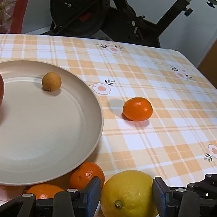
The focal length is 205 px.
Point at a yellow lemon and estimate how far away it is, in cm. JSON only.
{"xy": [128, 198], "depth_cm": 13.9}
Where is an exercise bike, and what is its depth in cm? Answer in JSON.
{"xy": [102, 4], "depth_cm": 105.9}
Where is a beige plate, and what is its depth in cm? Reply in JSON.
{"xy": [34, 156], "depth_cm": 20.3}
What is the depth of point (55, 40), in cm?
38.5
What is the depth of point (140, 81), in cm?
38.4
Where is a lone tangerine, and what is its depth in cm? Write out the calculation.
Position in the image: (137, 109)
Edge pixels: (122, 109), (152, 109)
Size in the image = 152 − 122 = 30 px
True size ≈ 4.4 cm
Distance = focal length × true size ÷ size in the image = 205 × 4.4 ÷ 30 = 30.1 cm
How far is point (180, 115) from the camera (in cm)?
35.8
